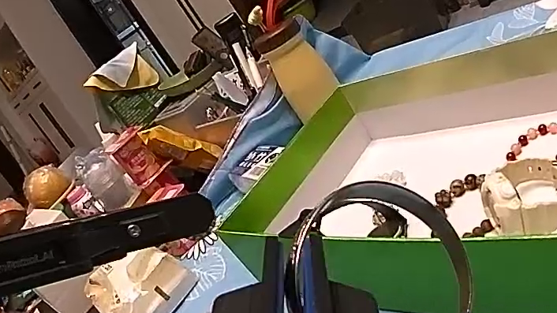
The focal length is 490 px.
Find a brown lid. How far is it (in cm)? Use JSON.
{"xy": [287, 31], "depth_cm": 58.5}
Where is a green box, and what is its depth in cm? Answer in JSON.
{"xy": [537, 281], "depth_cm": 20.2}
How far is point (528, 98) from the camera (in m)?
0.371
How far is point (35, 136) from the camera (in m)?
4.290
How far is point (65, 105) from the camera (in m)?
3.731
